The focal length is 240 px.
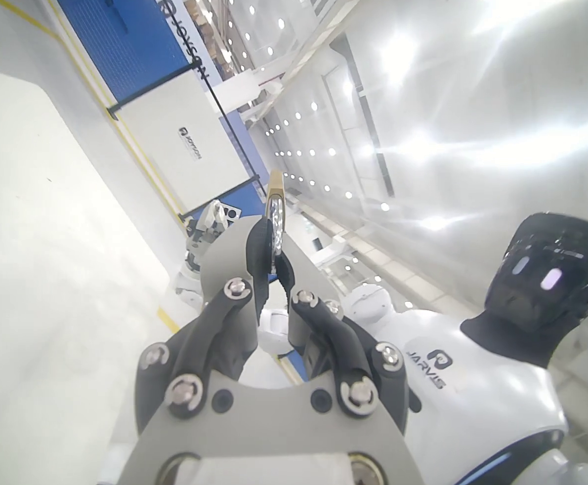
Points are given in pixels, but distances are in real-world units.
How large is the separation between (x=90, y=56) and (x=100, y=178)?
9.093ft

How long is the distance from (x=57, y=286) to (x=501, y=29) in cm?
641.1

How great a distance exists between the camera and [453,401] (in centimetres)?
33.5

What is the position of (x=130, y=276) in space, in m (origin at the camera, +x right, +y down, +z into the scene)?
(-0.386, 0.082, 0.526)

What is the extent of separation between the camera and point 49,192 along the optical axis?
15.21 inches

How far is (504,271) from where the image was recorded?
0.462m

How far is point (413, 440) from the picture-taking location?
0.347 metres

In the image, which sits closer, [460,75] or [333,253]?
[460,75]

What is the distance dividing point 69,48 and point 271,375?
4.633 m

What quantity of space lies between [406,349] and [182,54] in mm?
3221

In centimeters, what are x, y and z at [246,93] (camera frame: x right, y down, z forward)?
(-191.3, -608.0, 927.2)

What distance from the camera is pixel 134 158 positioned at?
2474 mm

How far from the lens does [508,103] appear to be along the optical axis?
4.295 metres

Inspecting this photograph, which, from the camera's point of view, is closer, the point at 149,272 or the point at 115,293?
the point at 115,293

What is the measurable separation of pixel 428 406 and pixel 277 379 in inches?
150.77

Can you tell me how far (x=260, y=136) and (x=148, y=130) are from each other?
10.111m

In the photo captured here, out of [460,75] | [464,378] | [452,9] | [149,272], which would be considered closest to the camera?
[464,378]

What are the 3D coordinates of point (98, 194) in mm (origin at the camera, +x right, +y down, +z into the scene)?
(-488, -119, 539)

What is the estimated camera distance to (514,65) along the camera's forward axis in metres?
3.883

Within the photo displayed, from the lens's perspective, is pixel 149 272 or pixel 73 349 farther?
pixel 149 272

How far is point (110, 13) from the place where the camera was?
1.951 m

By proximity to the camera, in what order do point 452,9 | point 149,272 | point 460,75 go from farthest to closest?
point 460,75, point 452,9, point 149,272

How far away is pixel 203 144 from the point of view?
2765mm
